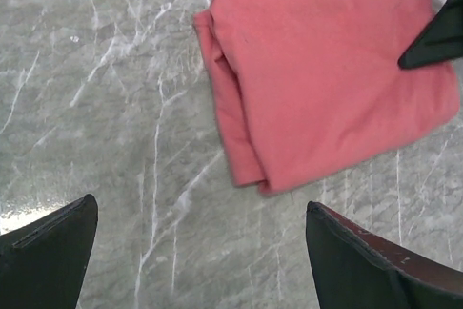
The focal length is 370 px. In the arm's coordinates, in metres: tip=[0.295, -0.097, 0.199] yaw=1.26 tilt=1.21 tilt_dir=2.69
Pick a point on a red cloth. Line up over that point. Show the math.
Red cloth: at (314, 98)
Going straight down, the gripper lands at: (132, 244)
Offset right in the picture ≈ 0.174 m
Offset up in the picture ≈ 0.156 m
Picture right, in the arm's axes = (cos(yaw), sin(yaw)) = (cos(1.26), sin(1.26)) = (0.306, 0.952)
Picture up, in the arm's axes = (-sin(yaw), cos(yaw)) = (-0.952, 0.306)
Move = offset right · picture right + offset up · picture up = 0.174 · (0.306, 0.952) + 0.156 · (-0.952, 0.306) = (-0.095, 0.213) m
Goal = tip + move = (0.295, -0.097) + (-0.095, 0.213) = (0.200, 0.116) m
Distance to move = √((-0.095)² + 0.213²) = 0.233 m
Lined up before moving (within 0.02 m)? 0.233 ≥ 0.02, so no
